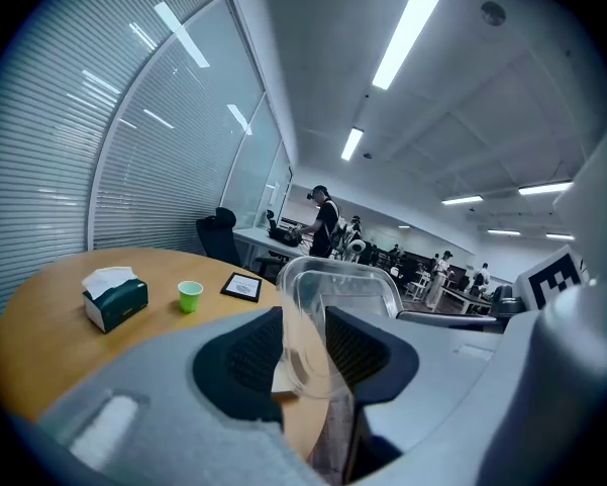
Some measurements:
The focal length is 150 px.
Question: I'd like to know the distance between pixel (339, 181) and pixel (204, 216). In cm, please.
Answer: 397.6 centimetres

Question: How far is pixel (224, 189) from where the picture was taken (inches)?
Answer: 53.5 inches

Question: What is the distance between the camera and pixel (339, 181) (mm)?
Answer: 4268 millimetres

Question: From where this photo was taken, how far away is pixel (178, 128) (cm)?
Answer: 60.8 centimetres

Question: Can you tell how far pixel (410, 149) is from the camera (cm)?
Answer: 277.0 centimetres

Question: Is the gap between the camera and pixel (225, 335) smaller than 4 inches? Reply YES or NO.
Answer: YES

